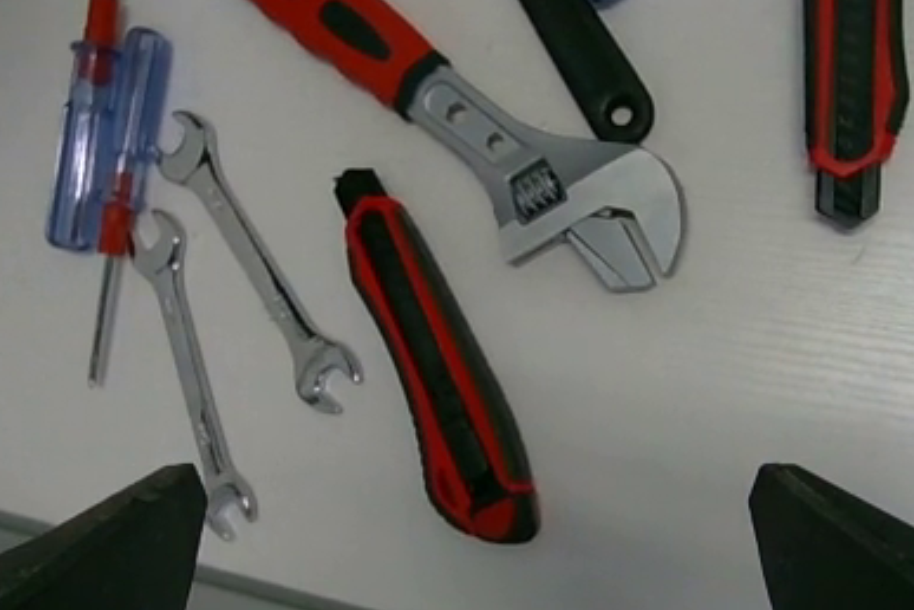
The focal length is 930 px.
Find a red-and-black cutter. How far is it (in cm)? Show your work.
Pixel: (478, 476)
Endpoints: (371, 170), (502, 543)
Apparent size = sqrt((502 - 371)^2 + (543 - 170)^2) = 395 px
True size ≈ 15.3 cm
Depth = focal length * true size / apparent size = 930 * 15.3 / 395 = 36.0 cm
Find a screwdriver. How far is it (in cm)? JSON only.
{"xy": [74, 225], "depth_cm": 42.5}
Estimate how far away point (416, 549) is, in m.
0.37
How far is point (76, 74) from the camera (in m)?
0.42
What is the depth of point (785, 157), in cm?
32.4
